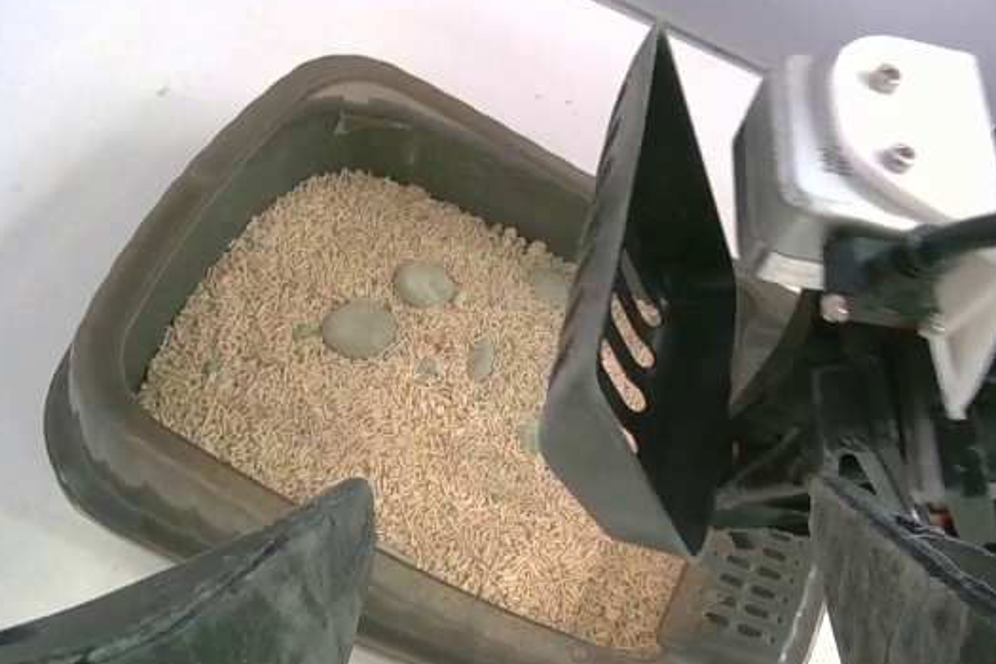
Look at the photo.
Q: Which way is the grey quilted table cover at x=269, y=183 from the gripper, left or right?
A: not in the image
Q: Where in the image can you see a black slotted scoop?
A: x=642, y=327
